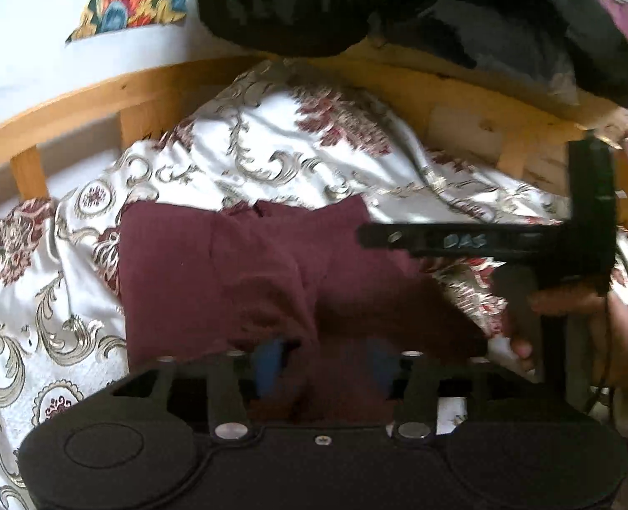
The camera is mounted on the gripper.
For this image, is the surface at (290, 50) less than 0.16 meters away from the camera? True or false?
false
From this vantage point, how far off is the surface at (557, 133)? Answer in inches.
about 14.3 inches
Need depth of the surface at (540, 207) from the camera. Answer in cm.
about 39.3 centimeters
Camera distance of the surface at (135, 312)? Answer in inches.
about 8.5 inches
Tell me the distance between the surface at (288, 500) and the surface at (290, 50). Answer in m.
about 0.448 meters
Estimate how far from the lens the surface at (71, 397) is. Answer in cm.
about 18.0 centimeters
